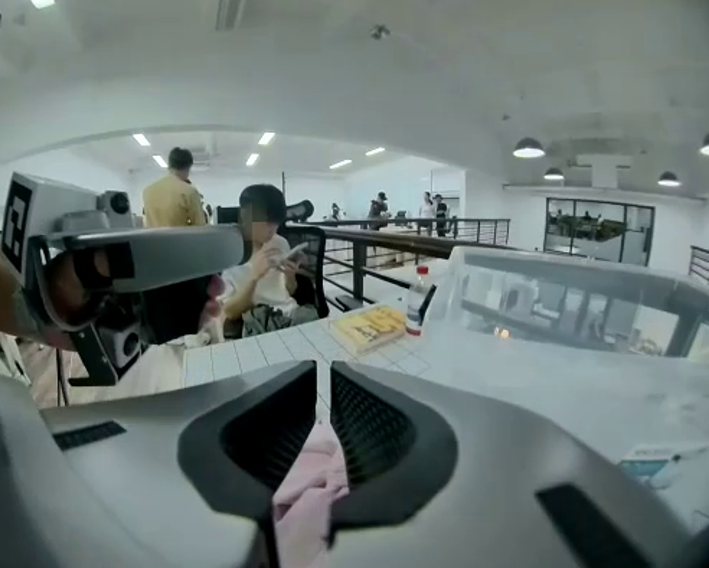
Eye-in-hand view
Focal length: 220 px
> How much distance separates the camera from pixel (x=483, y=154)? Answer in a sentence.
It's roughly 4.30 m from the lens.
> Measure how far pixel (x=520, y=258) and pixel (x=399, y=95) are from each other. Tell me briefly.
~3.58 m
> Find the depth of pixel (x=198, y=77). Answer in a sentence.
It's 1.27 m away.
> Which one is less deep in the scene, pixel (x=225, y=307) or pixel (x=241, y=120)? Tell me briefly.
Pixel (x=225, y=307).
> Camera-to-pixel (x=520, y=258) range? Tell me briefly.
About 0.45 m from the camera.
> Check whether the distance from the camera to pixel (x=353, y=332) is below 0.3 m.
no
